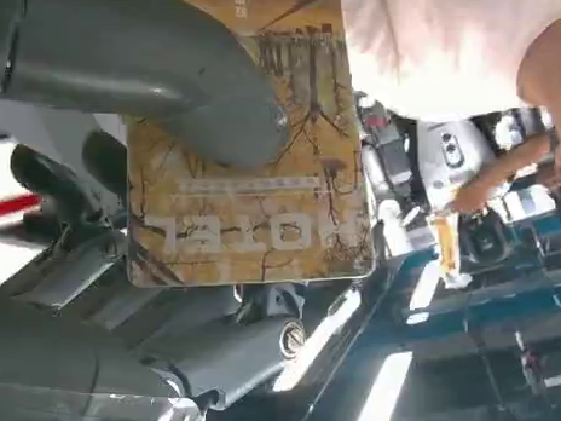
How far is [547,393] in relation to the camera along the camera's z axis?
181.1 cm

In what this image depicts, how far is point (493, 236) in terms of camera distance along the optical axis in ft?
6.37

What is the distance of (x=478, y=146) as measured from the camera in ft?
6.00

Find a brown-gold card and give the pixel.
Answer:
[246,200]

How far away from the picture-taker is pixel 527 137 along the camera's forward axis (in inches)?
71.06

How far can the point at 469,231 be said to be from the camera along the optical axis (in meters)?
1.96

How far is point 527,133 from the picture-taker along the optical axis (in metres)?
1.83
